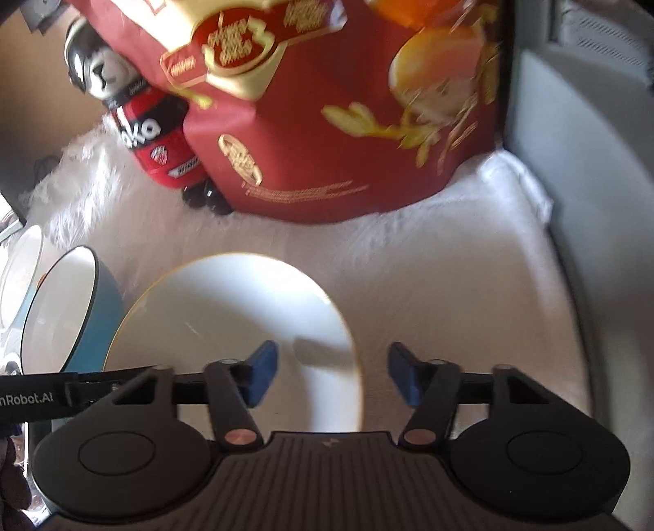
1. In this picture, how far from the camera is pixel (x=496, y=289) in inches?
Approx. 7.0 in.
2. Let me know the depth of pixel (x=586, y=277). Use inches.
Approx. 4.8 in.
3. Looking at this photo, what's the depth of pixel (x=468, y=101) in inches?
Approx. 6.9 in.
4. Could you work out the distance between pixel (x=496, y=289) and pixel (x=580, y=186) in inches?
Approx. 3.4 in.
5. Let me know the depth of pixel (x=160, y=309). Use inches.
Approx. 5.9 in.
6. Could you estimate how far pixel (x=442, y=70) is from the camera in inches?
Approx. 5.8 in.
